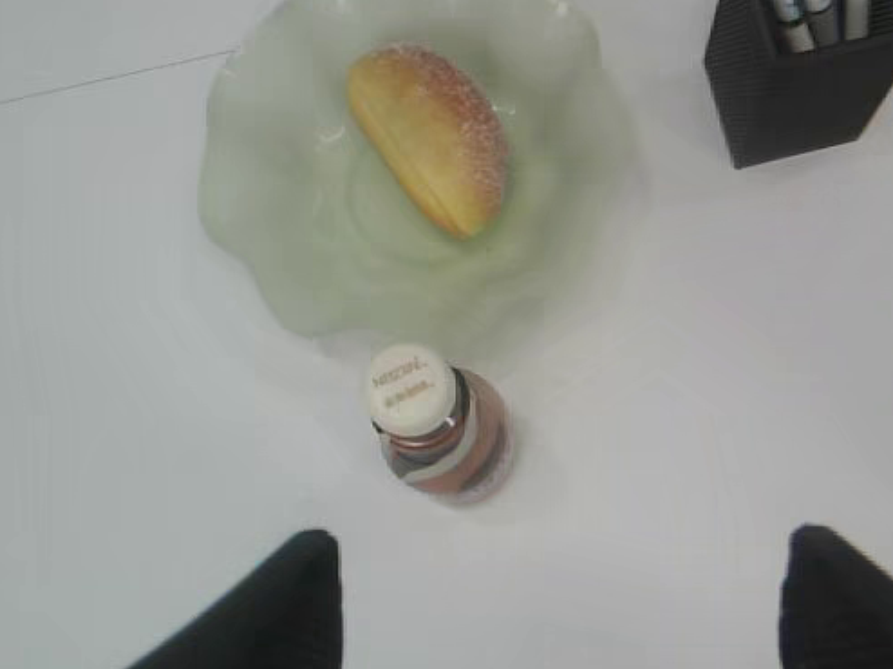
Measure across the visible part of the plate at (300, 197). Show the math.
Actual size ≈ 21.2 cm
Edge pixels: (209, 124), (620, 175)
Size in the image = √((620 - 209)² + (175 - 124)²) = 414 px
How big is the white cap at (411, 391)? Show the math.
Actual size ≈ 3.2 cm
Edge pixels: (411, 344), (411, 436)
Size in the image = 436 - 344 = 92 px
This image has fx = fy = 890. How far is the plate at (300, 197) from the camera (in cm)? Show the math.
Depth = focal length × actual size / size in the image = 890 × 21.2 / 414 = 45.6 cm
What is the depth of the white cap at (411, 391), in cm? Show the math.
Depth = focal length × actual size / size in the image = 890 × 3.2 / 92 = 31.0 cm
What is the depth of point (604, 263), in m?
0.49
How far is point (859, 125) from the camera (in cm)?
48.0
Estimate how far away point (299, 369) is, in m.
0.48
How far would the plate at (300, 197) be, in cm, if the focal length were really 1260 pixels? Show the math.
Depth = focal length × actual size / size in the image = 1260 × 21.2 / 414 = 64.5 cm
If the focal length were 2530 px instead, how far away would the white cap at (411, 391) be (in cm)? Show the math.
Depth = focal length × actual size / size in the image = 2530 × 3.2 / 92 = 88.0 cm
